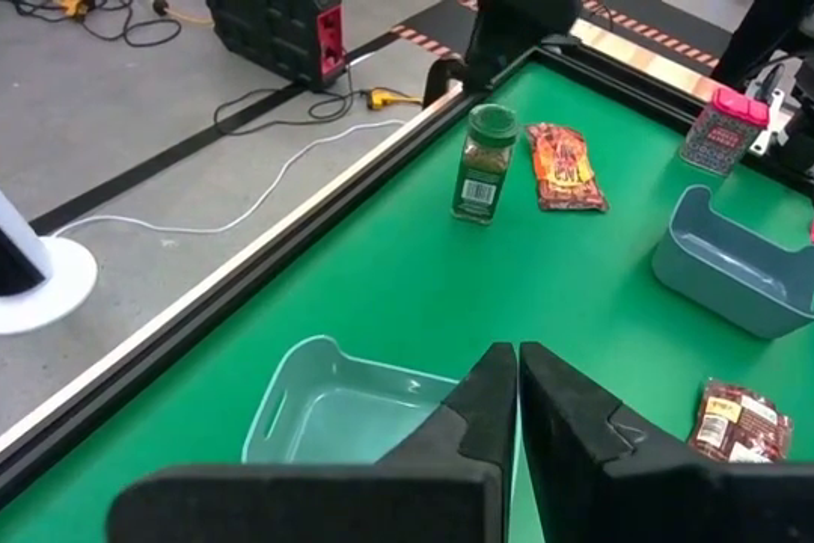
vertical gripper-frame offset to the brown packet at (742, 430), in centimeters?
=> down 18.8
Distance of the red-orange packet at (567, 187) from the lens, in centimeters? Number only.
=> 52.9
In the approach direction, what's the distance between the fingertips and the brown packet at (742, 430), in centimeters? Number only.
=> 22.1
how far sideways is the brown packet at (742, 430) from the tool tip
Answer in centimeters.
=> right 20.0
Please say whether the red-orange packet at (567, 187) lies to the right of the robot's hand.
=> yes
